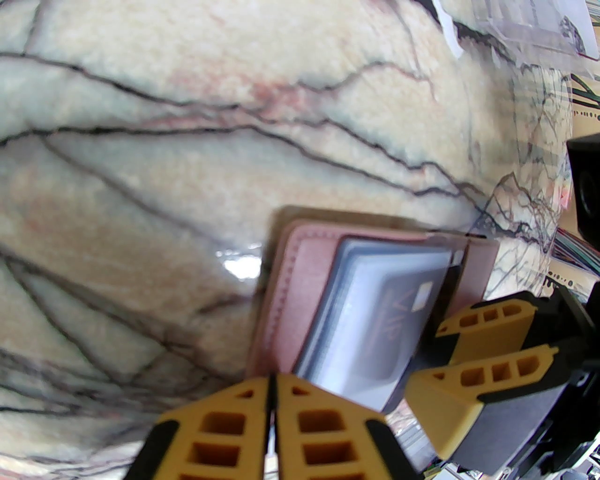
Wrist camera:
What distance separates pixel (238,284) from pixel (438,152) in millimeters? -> ~86 mm
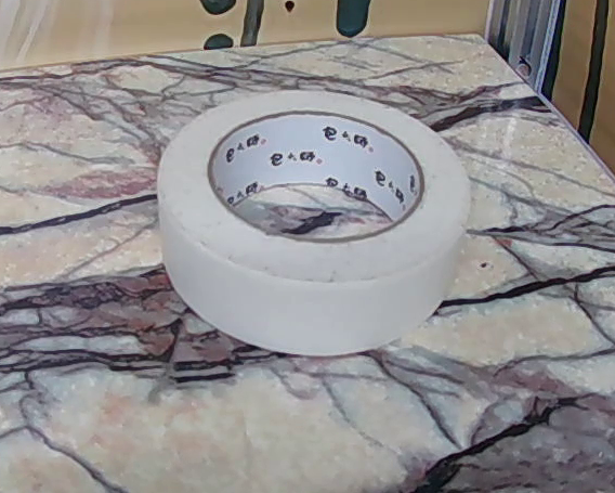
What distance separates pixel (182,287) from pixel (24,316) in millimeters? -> ~59 mm
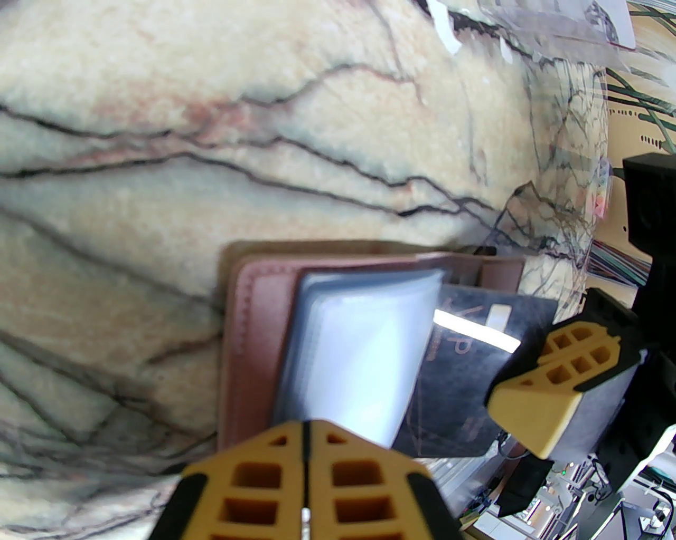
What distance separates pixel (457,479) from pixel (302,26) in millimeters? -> ~418 mm
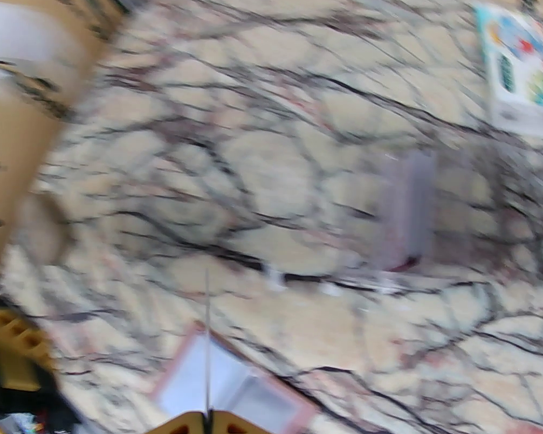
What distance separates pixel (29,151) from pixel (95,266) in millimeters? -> ~347 mm
